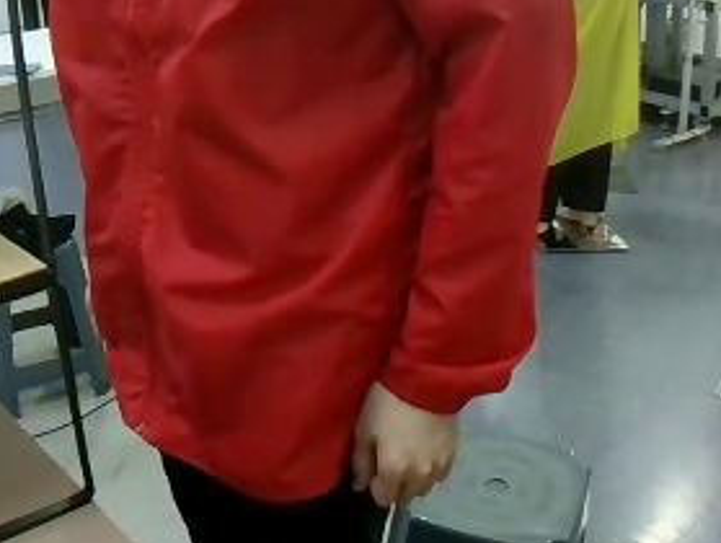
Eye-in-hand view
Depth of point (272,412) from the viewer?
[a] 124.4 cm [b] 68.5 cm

[b]

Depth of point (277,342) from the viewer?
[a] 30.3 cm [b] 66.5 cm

[b]

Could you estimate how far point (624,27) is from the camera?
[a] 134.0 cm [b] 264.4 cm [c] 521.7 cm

[b]

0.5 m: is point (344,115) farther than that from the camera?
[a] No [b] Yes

[b]

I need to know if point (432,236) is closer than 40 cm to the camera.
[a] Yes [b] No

[b]

